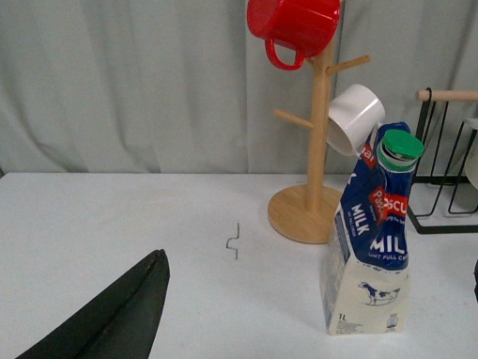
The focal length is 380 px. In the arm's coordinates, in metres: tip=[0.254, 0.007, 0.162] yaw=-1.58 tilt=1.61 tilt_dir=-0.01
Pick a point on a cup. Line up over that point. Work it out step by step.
Cup: pixel (292, 9)
Going straight down, the gripper lands: below the picture
Gap right in the picture ≈ 0.000 m
Gap up in the picture ≈ 0.294 m
Picture right, in the arm's axes = (cos(yaw), sin(yaw)) = (cos(-1.58), sin(-1.58)) = (-0.009, -1.000)
Picture up, in the arm's axes = (-sin(yaw), cos(yaw)) = (1.000, -0.009)
Move = gap right × picture right + gap up × picture up = 0.000 × (-0.009, -1.000) + 0.294 × (1.000, -0.009) = (0.294, -0.003) m
New position = tip + move = (0.254, 0.007) + (0.294, -0.003) = (0.548, 0.004) m
Distance to move = √(0.294² + (-0.003)²) = 0.294 m
Lined up to begin with (within 0.02 m)? 0.294 ≥ 0.02, so no
